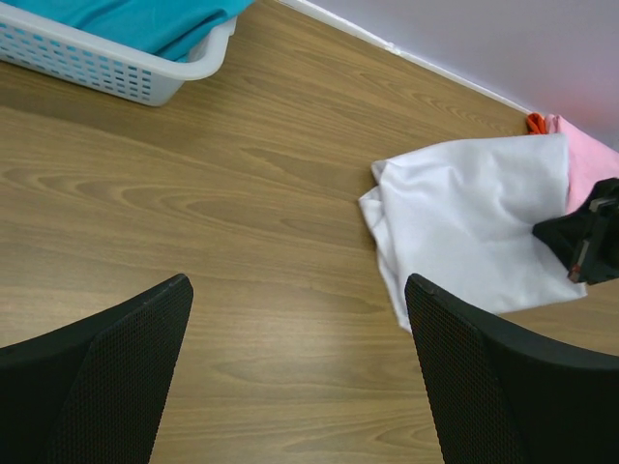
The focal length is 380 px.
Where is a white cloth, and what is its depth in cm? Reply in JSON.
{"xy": [452, 210], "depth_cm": 46.1}
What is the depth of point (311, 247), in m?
0.405
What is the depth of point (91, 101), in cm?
34.8
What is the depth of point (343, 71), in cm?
50.8
